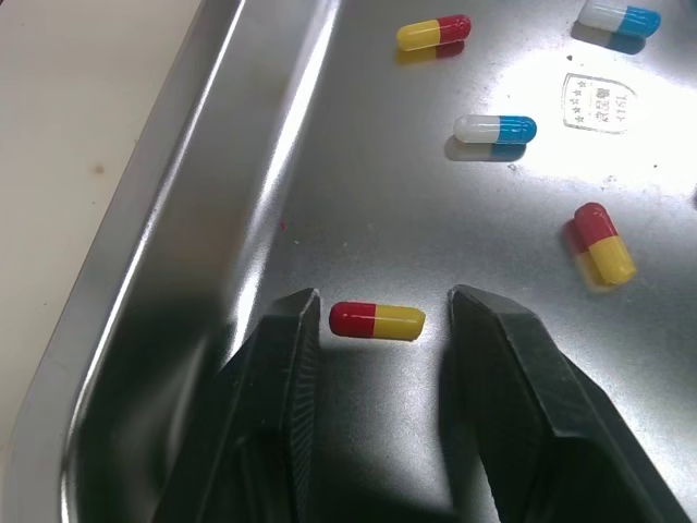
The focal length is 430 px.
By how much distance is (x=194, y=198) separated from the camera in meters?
0.097

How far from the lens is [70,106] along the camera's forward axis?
0.406 feet

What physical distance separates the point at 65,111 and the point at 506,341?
0.440 feet

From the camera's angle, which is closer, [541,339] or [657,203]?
[541,339]

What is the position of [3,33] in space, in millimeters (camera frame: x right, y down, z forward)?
(-111, -74, 135)

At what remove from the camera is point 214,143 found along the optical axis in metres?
0.102

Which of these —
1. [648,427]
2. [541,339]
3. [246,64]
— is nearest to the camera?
[541,339]

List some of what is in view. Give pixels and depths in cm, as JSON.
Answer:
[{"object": "red-yellow capsule", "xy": [376, 320], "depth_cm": 9.8}]

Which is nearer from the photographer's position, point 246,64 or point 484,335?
point 484,335

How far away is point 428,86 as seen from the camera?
125 mm

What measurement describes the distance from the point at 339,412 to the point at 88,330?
0.173 feet

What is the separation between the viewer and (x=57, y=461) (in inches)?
2.76

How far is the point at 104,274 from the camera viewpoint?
8.2 centimetres

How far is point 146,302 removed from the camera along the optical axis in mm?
85

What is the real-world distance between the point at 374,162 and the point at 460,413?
6.7 cm

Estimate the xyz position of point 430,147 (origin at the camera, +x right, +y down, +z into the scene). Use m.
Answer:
(0.022, -0.032, 0.118)

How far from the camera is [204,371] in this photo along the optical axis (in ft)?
0.314

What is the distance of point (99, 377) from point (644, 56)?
6.54 inches
